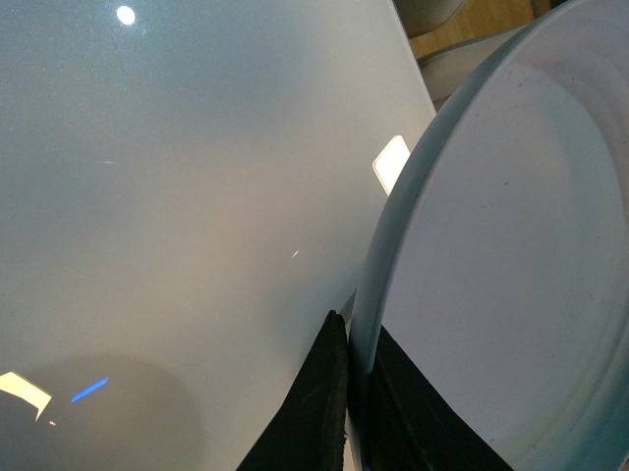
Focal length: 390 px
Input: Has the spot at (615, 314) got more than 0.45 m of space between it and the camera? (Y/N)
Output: N.
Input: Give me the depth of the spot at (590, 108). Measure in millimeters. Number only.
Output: 151
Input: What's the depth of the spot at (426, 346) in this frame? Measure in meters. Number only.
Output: 0.123
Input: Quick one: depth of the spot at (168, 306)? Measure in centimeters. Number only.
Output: 36.2
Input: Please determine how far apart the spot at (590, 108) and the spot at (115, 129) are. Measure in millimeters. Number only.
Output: 333
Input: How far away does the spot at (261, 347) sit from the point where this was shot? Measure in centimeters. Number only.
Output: 42.5
